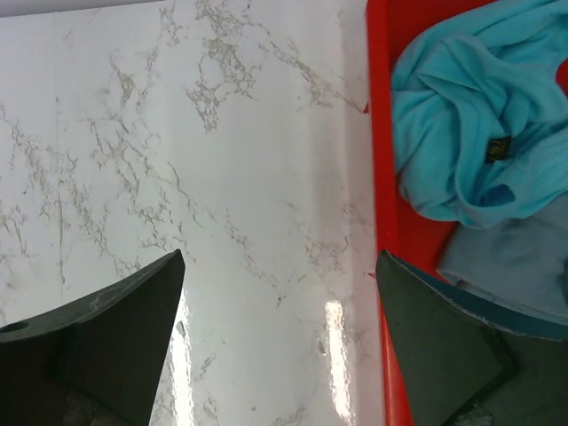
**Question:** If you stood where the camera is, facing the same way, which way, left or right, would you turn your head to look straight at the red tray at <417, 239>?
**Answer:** right

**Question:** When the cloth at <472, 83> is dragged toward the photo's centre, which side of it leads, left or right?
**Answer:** left

